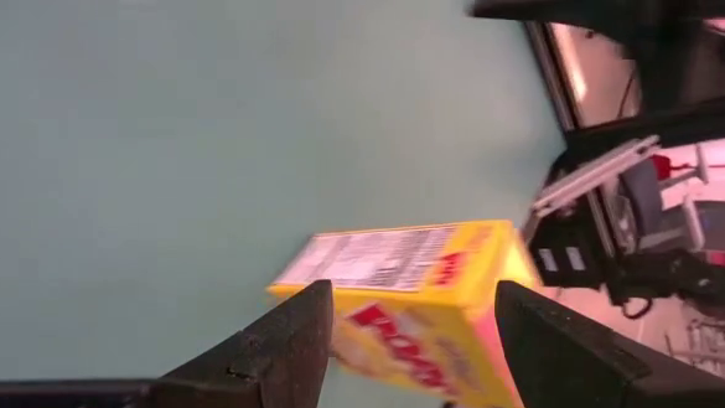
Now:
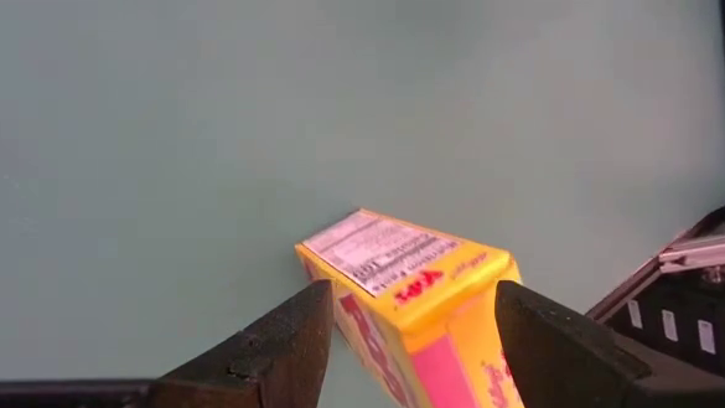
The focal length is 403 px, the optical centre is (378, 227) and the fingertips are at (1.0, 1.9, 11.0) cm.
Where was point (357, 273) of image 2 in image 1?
[373, 282]
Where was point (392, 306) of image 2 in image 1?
[441, 291]
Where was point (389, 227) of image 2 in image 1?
[368, 237]
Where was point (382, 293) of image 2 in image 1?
[420, 286]
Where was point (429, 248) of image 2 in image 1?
[429, 240]
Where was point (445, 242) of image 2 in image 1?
[440, 230]
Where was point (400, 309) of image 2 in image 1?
[452, 290]
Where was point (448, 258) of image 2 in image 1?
[457, 240]
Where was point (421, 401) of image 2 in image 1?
[478, 369]
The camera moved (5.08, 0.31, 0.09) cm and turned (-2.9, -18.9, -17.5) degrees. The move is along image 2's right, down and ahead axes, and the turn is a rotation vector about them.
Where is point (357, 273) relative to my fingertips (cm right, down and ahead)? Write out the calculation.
Same point in image 1: (373, 282)
Lens distortion: small
Without the rotation = (373, 282) rotated by (2.9, 18.9, 17.5) degrees = (494, 280)
Parallax in x = 494 − 357 = 137 px
Pixels from centre = 494 − 378 = 116 px
Depth = (focal length × move right − pixels from centre × move ahead) ÷ parallax = (403 × 5.08 − 116 × 0.09) ÷ 137 = (2047.24 − 10.44) ÷ 137 = 2036.8 ÷ 137 = 14.9 cm
Right of the camera = (x − centre x) × depth ÷ focal length = (357 − 378) × 14.9 ÷ 403 = -0.8 cm
Down from the camera = (y − centre y) × depth ÷ focal length = (273 − 227) × 14.9 ÷ 403 = 1.7 cm
Offset = (right, down, depth) − fingertips = (-0.8, 1.7, 14.9) − (1.0, 1.9, 11.0) = (-1.8, -0.2, 3.9) cm
Between the fingers? no
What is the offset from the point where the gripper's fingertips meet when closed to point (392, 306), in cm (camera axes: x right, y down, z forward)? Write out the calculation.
Same point in image 1: (441, 291)
Lens distortion: small
Without the rotation = (441, 291) rotated by (2.9, 18.9, 17.5) degrees = (564, 315)
Parallax in x = 564 − 392 = 172 px
Pixels from centre = 564 − 378 = 186 px
Depth = (focal length × move right − pixels from centre × move ahead) ÷ parallax = (403 × 5.08 − 186 × 0.09) ÷ 172 = (2047.24 − 16.74) ÷ 172 = 2030.5 ÷ 172 = 11.8 cm
Right of the camera = (x − centre x) × depth ÷ focal length = (392 − 378) × 11.8 ÷ 403 = 0.4 cm
Down from the camera = (y − centre y) × depth ÷ focal length = (306 − 227) × 11.8 ÷ 403 = 2.3 cm
Offset = (right, down, depth) − fingertips = (0.4, 2.3, 11.8) − (1.0, 1.9, 11.0) = (-0.6, 0.4, 0.8) cm
Between the fingers? maybe
